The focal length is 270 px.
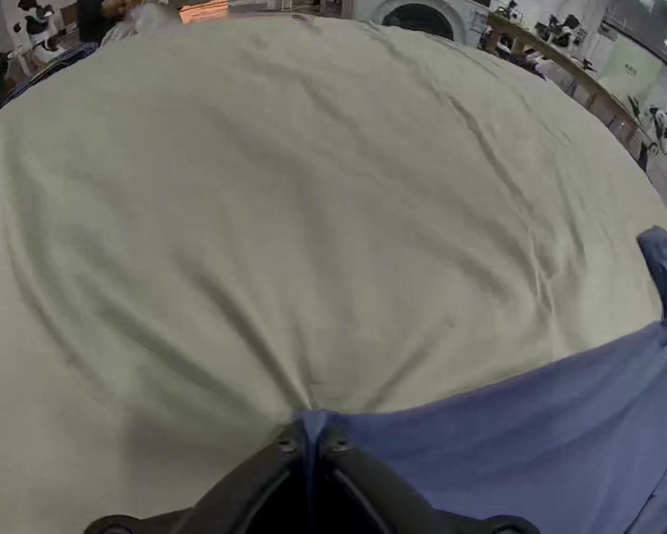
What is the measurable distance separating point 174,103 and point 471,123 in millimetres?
259

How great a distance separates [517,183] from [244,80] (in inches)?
9.52

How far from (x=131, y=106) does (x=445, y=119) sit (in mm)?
274

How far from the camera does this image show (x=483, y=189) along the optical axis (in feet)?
0.54

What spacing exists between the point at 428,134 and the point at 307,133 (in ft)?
0.30

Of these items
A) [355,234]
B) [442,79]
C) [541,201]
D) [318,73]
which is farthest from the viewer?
[442,79]

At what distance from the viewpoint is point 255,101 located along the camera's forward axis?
183 millimetres

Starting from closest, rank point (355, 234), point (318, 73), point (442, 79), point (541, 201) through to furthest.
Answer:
point (355, 234) → point (541, 201) → point (318, 73) → point (442, 79)

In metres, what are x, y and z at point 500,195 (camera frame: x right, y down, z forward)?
(0.115, -0.052, 0.167)

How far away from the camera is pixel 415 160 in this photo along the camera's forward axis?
16.6cm

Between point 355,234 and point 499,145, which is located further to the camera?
point 499,145

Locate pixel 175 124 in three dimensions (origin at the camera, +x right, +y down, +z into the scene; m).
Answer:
(-0.108, -0.106, 0.159)

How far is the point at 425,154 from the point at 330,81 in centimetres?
12.1

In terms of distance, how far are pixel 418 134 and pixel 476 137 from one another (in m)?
0.07

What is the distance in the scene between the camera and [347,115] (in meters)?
0.18

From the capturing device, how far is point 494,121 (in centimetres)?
23.9

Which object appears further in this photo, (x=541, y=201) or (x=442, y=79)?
(x=442, y=79)

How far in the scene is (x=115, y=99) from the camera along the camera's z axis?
0.608ft

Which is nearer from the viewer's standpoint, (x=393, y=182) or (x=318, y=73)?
(x=393, y=182)

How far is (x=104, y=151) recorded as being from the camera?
0.14 m

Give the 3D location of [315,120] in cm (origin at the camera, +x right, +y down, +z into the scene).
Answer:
(-1.0, -10.1, 17.4)

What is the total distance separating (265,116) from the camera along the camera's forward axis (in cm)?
17.0

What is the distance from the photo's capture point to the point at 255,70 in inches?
8.68
